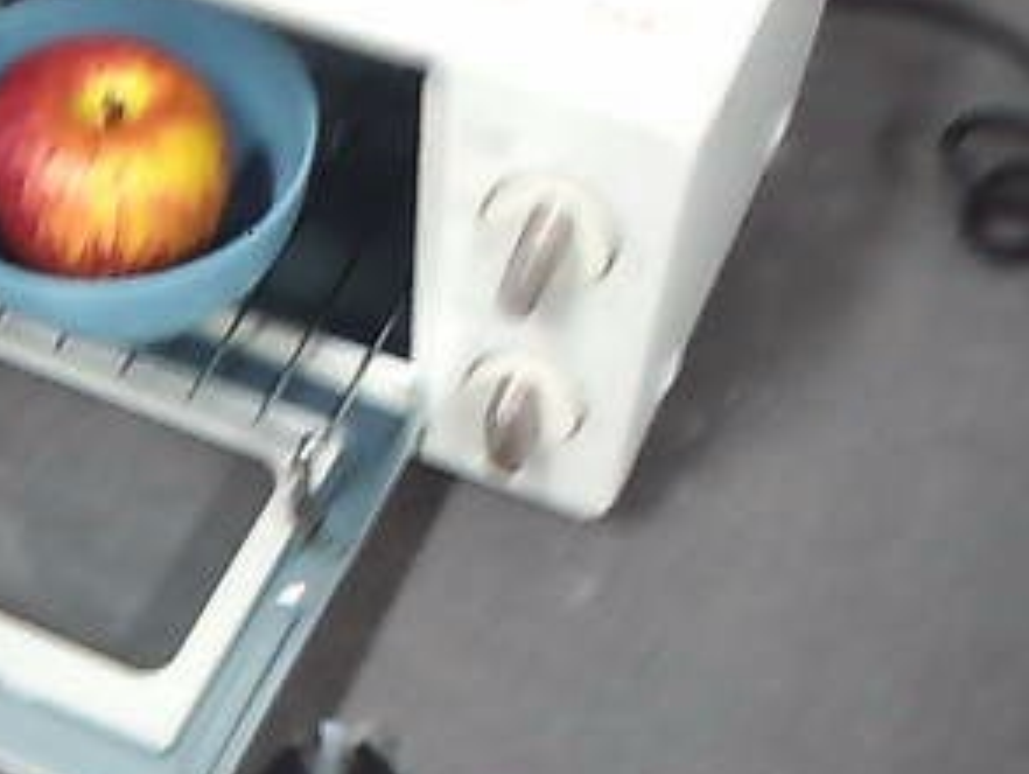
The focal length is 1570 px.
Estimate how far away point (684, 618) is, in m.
0.53
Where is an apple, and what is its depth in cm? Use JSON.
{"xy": [103, 159], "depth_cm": 43.5}
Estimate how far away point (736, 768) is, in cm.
49.7
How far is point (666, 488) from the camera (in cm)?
55.5
